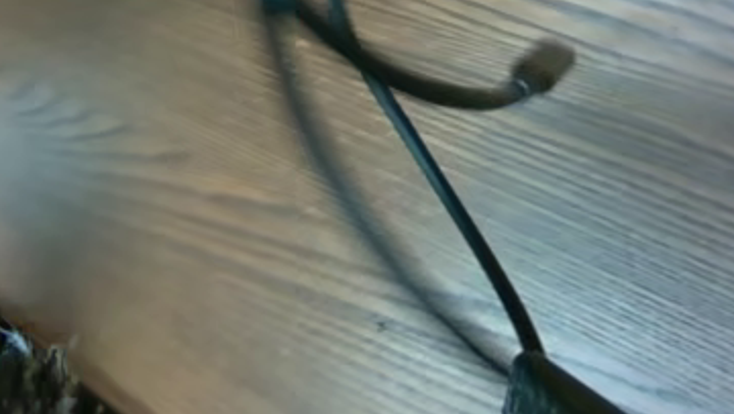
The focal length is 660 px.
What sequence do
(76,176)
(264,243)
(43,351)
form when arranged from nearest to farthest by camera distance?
(264,243) → (76,176) → (43,351)

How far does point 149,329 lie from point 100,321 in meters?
0.047

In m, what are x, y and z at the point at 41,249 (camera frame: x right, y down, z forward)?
(-0.230, 0.031, 0.449)

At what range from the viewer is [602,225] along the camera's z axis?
0.855 ft

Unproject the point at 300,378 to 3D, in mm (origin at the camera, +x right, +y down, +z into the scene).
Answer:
(-36, 90, 357)

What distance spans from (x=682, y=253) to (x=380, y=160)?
0.398 ft

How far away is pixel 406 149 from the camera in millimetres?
290

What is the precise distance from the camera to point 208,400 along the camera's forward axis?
0.399 metres

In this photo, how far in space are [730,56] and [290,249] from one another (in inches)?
8.09

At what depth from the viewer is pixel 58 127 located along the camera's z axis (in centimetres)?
40.6

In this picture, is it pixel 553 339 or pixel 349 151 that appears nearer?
pixel 553 339

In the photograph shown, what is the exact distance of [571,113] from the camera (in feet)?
0.833

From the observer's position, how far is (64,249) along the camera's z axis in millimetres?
434

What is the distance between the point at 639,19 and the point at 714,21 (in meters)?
0.022

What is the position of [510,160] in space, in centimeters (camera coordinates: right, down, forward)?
(5.6, -1.9, 27.0)

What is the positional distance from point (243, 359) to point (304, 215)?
4.02 inches

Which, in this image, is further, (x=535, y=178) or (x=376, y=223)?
(x=376, y=223)

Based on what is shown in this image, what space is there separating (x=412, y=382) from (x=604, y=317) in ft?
0.313

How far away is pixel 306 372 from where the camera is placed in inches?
13.92

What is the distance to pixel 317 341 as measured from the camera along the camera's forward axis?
1.131 ft

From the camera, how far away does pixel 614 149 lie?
0.251 metres

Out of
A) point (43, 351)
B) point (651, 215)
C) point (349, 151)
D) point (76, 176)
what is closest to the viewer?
point (651, 215)
